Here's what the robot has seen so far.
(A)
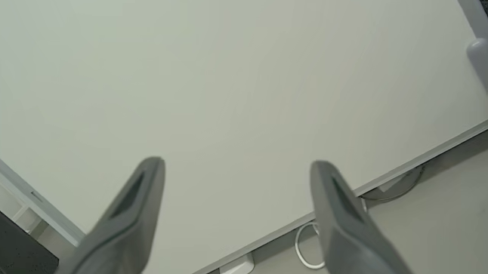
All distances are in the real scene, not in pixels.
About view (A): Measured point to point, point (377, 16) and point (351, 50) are 72 millimetres apart.
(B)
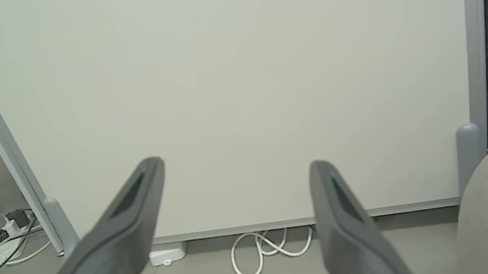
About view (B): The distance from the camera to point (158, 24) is 702 millimetres.
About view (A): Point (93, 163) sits 846 millimetres from the camera.
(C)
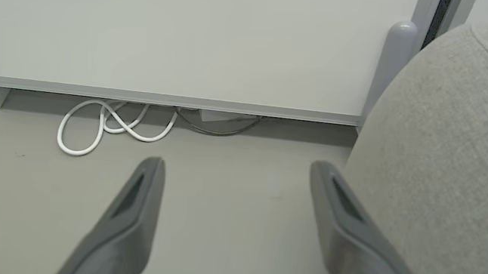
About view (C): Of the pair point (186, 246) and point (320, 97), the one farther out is point (320, 97).
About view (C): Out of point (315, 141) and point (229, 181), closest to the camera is point (229, 181).
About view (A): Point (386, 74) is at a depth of 705 millimetres.
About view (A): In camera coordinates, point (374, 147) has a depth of 777 millimetres.
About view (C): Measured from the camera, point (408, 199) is 209 millimetres away.
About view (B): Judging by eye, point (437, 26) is 634 millimetres from the camera.
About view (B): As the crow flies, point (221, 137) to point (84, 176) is 365 millimetres.
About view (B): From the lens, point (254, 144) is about 779 millimetres away.
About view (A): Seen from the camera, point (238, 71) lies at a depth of 722 millimetres.
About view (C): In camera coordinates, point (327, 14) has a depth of 529 millimetres.
